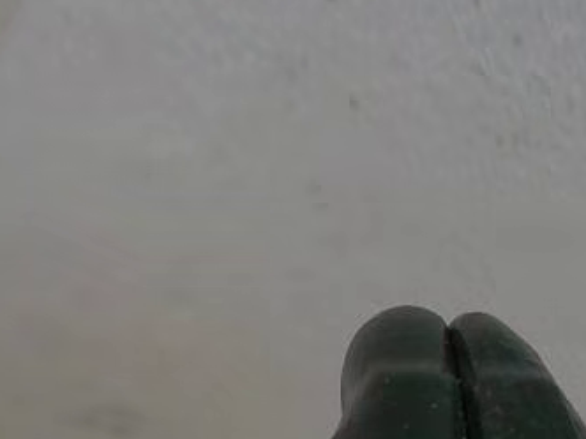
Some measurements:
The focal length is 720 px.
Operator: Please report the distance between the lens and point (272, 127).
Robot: 22.8 cm
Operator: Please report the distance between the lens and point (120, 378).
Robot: 29.5 cm
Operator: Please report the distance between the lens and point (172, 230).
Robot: 25.6 cm
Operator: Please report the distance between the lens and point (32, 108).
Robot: 24.5 cm
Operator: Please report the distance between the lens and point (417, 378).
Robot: 7.3 cm
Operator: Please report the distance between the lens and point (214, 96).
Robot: 22.9 cm
